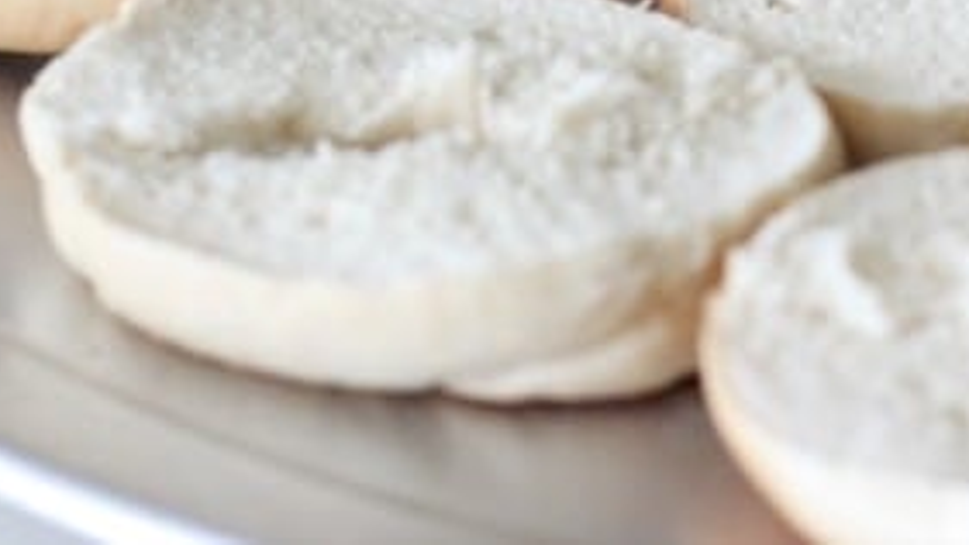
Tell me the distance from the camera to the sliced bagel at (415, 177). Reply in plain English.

The sliced bagel at (415, 177) appears at a camera distance of 46.0 centimeters.

